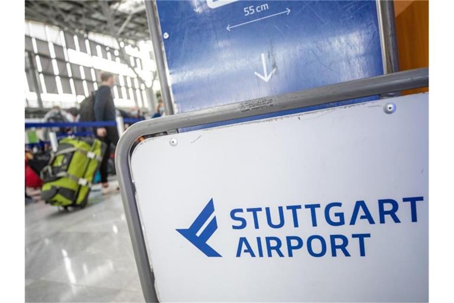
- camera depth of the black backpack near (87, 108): 4.37 m.
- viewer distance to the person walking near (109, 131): 4.38 m.
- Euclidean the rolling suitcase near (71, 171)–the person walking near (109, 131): 0.97 m.
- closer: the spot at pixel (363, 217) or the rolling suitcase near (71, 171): The spot at pixel (363, 217).
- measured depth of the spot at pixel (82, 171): 3.65 m.
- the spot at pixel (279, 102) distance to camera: 1.30 m.
